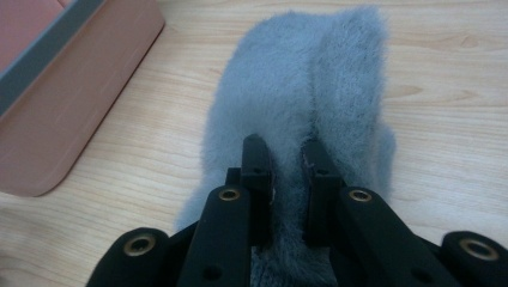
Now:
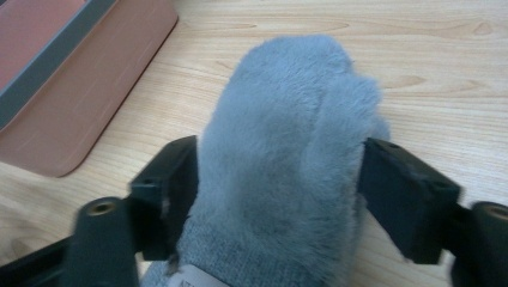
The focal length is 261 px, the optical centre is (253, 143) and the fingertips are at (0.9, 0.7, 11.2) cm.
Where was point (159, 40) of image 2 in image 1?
[146, 45]
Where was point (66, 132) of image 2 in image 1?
[47, 146]
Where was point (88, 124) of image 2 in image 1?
[71, 136]
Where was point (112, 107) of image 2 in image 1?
[97, 116]
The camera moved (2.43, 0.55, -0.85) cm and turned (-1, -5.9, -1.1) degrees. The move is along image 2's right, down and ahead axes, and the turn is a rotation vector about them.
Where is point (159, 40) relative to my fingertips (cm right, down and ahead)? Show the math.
In image 1: (146, 45)
Lens distortion: small
Corrected for the turn = (146, 45) rotated by (1, 5.9, 1.1) degrees = (177, 42)
Parallax in x = 177 - 159 = 18 px
Pixels from centre = 177 - 253 = -76 px
Depth = (focal length * move right - pixels from centre * move ahead) / parallax = (261 * 2.43 - (-76) * (-0.85)) / 18 = (634.23 - 64.6) / 18 = 569.63 / 18 = 31.6 cm
Right of the camera = (x - centre x) * depth / focal length = (159 - 253) * 31.6 / 261 = -11.4 cm
Down from the camera = (y - centre y) * depth / focal length = (40 - 143) * 31.6 / 261 = -12.5 cm
From the fingertips = (right, down, depth) - fingertips = (-11.4, -12.5, 31.6) - (0.9, 0.7, 11.2) = (-12.3, -13.2, 20.4) cm
Between the fingers? no
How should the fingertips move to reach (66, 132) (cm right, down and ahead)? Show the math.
In image 1: (47, 146)
Lens distortion: small
Corrected for the turn = (47, 146) rotated by (1, 5.9, 1.1) degrees = (87, 138)
Parallax in x = 87 - 66 = 21 px
Pixels from centre = 87 - 253 = -166 px
Depth = (focal length * move right - pixels from centre * move ahead) / parallax = (261 * 2.43 - (-166) * (-0.85)) / 21 = (634.23 - 141.1) / 21 = 493.13 / 21 = 23.5 cm
Right of the camera ~ -17.0 cm
Down from the camera ~ -1.0 cm
From the fingertips = (right, down, depth) - fingertips = (-17.0, -1.0, 23.5) - (0.9, 0.7, 11.2) = (-17.9, -1.7, 12.3) cm
Between the fingers? no
